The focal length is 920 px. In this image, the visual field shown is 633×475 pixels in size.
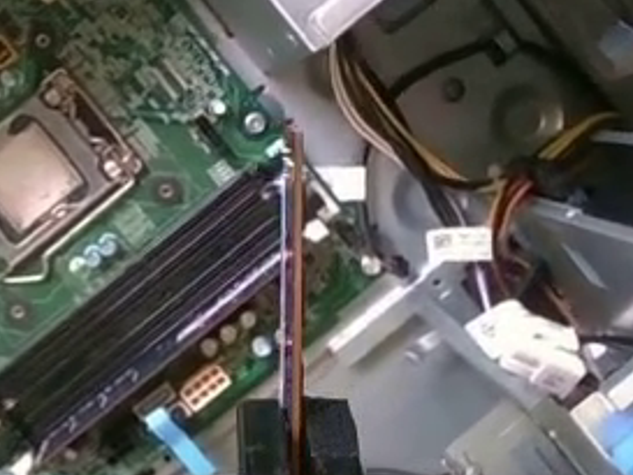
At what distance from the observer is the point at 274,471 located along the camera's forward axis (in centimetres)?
14.0

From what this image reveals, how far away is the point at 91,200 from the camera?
1.133 ft

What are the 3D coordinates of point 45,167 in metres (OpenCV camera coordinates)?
(-0.104, -0.026, 0.341)

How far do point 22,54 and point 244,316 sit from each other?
0.431 ft

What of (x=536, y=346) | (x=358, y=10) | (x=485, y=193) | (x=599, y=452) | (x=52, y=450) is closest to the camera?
(x=358, y=10)

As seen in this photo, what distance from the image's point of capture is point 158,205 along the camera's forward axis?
1.162 feet

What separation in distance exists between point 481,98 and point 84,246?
169mm

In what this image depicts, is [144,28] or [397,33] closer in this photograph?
[144,28]

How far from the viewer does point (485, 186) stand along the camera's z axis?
35.7 centimetres

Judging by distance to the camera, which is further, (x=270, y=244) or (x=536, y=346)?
(x=270, y=244)

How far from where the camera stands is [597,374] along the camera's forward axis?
0.264m

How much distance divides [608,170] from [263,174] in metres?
0.123

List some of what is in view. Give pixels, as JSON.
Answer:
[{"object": "stick", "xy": [293, 283]}]

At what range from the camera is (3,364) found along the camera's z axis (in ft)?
1.154

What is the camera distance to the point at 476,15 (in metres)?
0.369

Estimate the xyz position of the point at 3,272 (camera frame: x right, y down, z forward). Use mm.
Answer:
(-120, 13, 345)

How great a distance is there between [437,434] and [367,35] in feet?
0.556

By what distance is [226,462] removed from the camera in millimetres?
388
